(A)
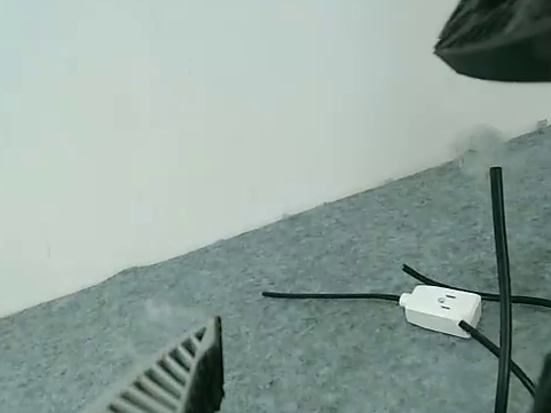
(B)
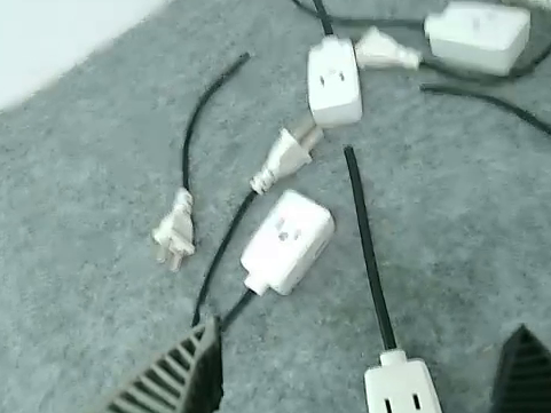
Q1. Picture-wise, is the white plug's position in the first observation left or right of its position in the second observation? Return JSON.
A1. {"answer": "right"}

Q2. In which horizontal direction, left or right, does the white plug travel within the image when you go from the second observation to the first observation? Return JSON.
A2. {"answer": "right"}

